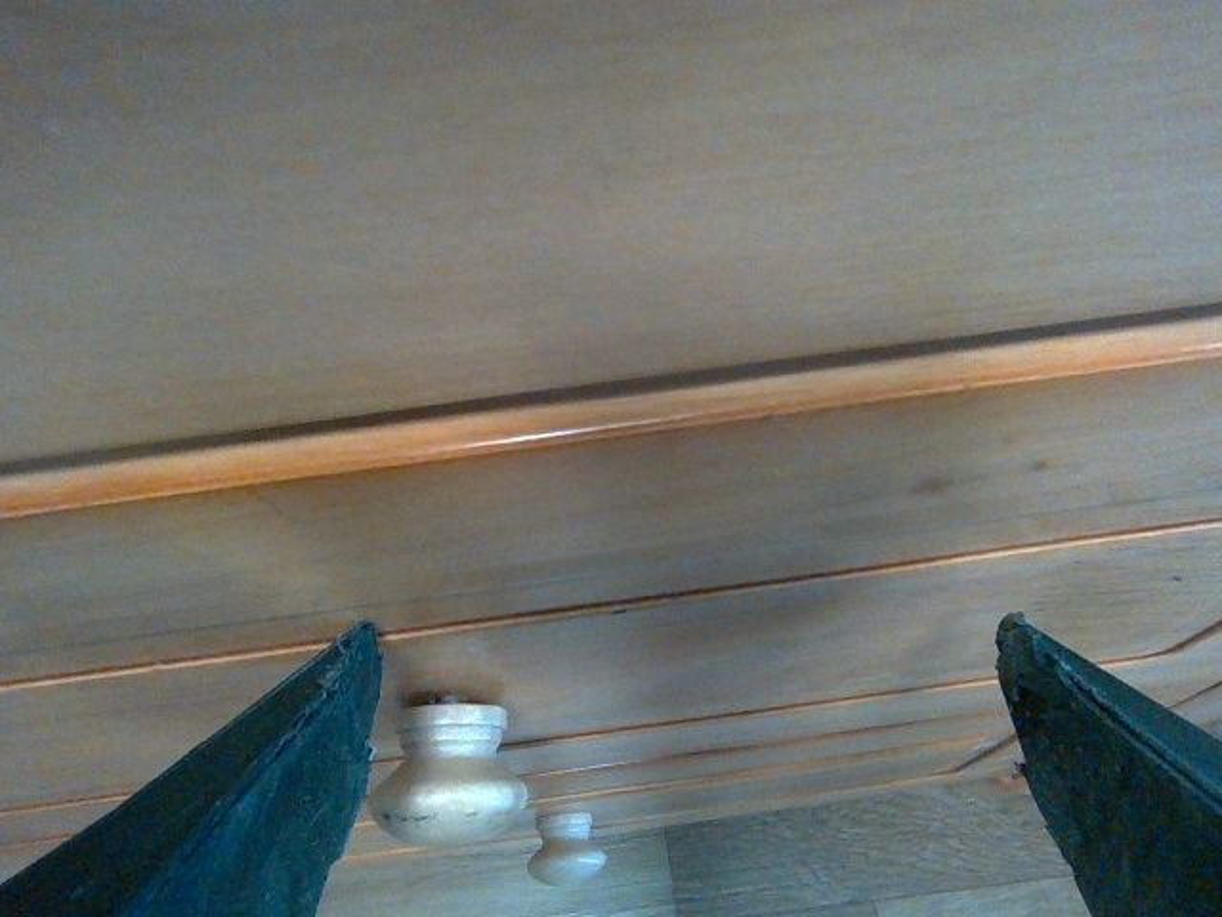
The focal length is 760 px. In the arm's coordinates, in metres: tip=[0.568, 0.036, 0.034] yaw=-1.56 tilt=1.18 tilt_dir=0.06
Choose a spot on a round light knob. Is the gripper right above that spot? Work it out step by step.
Round light knob: at (451, 797)
Spot straight below the gripper: (672, 638)
Gap right in the picture ≈ -0.033 m
Gap up in the picture ≈ -0.015 m
Picture right, in the arm's axes = (cos(yaw), sin(yaw)) = (cos(-1.56), sin(-1.56)) = (0.011, -1.000)
Picture up, in the arm's axes = (-sin(yaw), cos(yaw)) = (1.000, 0.011)
Move = gap right × picture right + gap up × picture up = -0.033 × (0.011, -1.000) + (-0.015) × (1.000, 0.011) = (-0.015, 0.033) m
Target = tip + move = (0.568, 0.036) + (-0.015, 0.033) = (0.553, 0.069) m
Distance to move = √((-0.015)² + 0.033²) = 0.036 m
Lined up (within 0.02 m)? 0.036 ≥ 0.02, so no
